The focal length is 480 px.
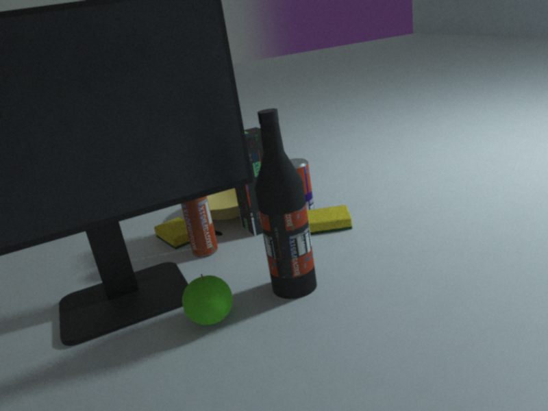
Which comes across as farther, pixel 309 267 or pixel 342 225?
pixel 342 225

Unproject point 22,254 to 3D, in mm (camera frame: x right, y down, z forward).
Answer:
(-589, 115, 1118)

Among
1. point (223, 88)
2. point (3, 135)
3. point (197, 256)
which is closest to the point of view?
point (3, 135)

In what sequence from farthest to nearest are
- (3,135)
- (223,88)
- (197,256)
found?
1. (197,256)
2. (223,88)
3. (3,135)

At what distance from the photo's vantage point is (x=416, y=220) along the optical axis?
97.0 centimetres

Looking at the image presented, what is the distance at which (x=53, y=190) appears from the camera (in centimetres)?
74.2

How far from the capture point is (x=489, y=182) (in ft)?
3.596

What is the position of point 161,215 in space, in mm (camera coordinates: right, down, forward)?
(-288, 25, 1219)

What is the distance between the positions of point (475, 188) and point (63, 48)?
2.865ft

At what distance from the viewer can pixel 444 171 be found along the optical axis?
1.205 meters

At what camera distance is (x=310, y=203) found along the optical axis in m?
1.069

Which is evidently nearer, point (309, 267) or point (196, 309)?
point (196, 309)

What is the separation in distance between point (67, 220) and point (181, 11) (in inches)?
14.89

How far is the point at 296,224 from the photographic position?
2.395 feet

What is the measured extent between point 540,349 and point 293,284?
0.349 m

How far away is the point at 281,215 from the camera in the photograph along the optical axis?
719 millimetres

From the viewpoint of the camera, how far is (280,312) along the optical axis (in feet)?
2.442

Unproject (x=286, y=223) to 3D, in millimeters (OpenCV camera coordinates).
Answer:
(19, 28, 724)

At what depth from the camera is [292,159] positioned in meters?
1.072

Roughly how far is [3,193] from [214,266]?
1.247ft

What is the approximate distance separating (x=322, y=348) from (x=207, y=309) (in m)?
0.179

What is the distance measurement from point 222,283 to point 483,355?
372 mm
